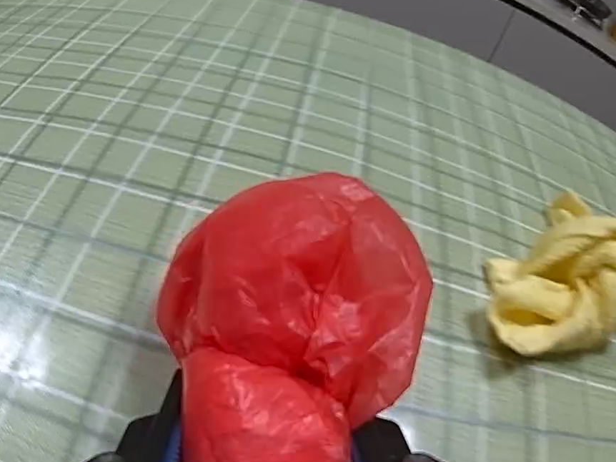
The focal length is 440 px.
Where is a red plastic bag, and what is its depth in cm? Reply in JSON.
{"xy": [294, 299], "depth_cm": 9.6}
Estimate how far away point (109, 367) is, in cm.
16.3
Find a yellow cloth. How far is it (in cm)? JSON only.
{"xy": [577, 290], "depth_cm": 18.2}
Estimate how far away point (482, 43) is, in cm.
129.7
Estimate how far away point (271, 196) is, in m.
0.109
